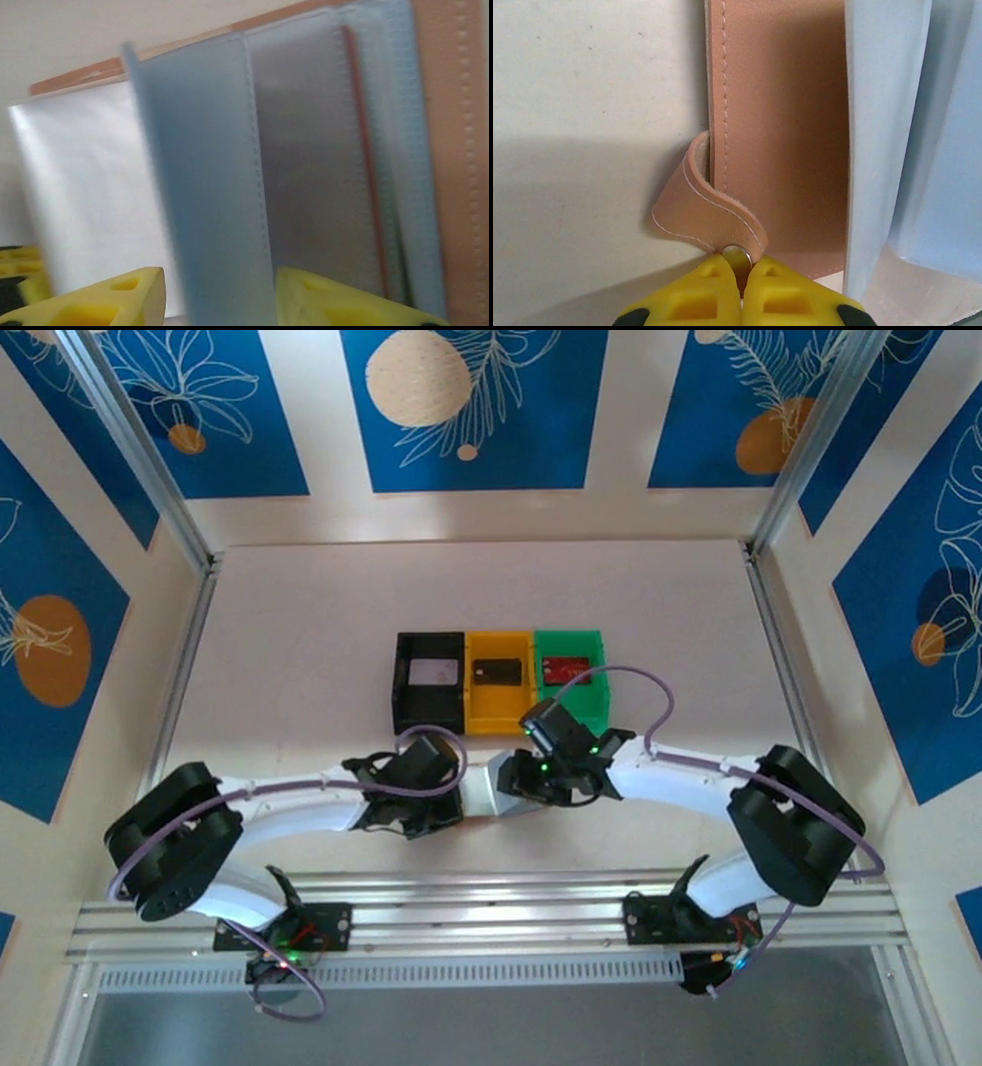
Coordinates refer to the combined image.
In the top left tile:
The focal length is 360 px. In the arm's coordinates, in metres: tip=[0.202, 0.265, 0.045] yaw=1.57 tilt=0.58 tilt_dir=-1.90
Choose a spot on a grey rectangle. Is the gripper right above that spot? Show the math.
Grey rectangle: at (313, 167)
Going straight down, the gripper lands at: (267, 237)
Error right in the picture ≈ 0.014 m
Error up in the picture ≈ 0.027 m
Picture right, in the arm's axes = (cos(yaw), sin(yaw)) = (cos(1.57), sin(1.57)) = (0.001, 1.000)
Picture up, in the arm's axes = (-sin(yaw), cos(yaw)) = (-1.000, 0.001)
Move = error right * picture right + error up * picture up = 0.014 * (0.001, 1.000) + 0.027 * (-1.000, 0.001) = (-0.027, 0.014) m
Goal = tip + move = (0.202, 0.265) + (-0.027, 0.014) = (0.175, 0.279) m
Distance to move = sqrt((-0.027)^2 + 0.014^2) = 0.030 m
Lined up (within 0.02 m)? 0.030 >= 0.02, so no
